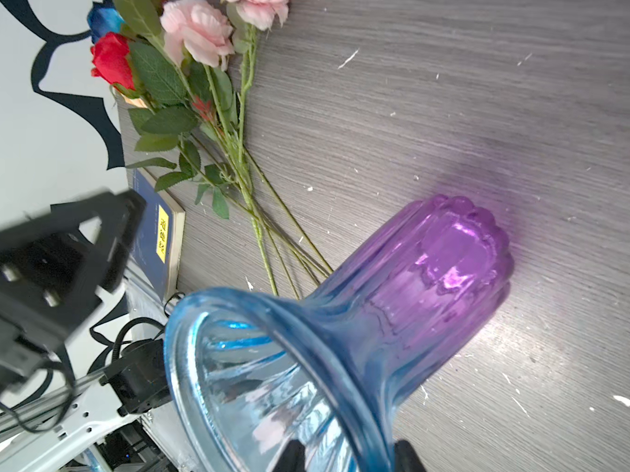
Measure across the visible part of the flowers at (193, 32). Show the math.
Real size ≈ 6.2 cm
Edges: (164, 29), (230, 36)
Apparent size = √((230 - 164)² + (36 - 29)²) = 66 px
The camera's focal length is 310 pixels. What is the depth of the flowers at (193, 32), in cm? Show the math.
Depth = focal length · real size / apparent size = 310 · 6.2 / 66 = 29.1 cm
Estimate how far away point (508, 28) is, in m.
0.207
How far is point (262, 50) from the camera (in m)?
0.319
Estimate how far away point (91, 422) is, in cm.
39.8
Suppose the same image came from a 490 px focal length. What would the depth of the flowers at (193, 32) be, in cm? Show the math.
Depth = focal length · real size / apparent size = 490 · 6.2 / 66 = 46.0 cm
